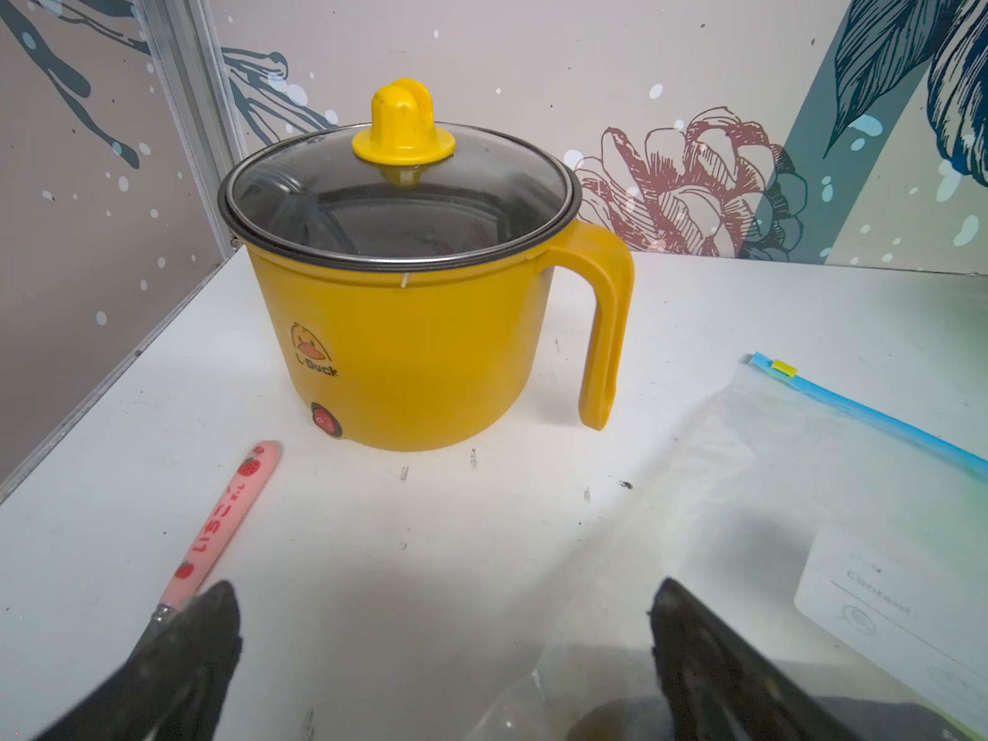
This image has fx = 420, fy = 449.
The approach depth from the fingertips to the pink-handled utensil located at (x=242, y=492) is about 0.096 m.
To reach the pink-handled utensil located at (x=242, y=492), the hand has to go left.
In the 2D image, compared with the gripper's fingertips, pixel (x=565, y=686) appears lower.
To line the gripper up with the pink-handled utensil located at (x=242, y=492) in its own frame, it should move 0.100 m left and 0.060 m down.
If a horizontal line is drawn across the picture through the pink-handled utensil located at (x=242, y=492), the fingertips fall below it.
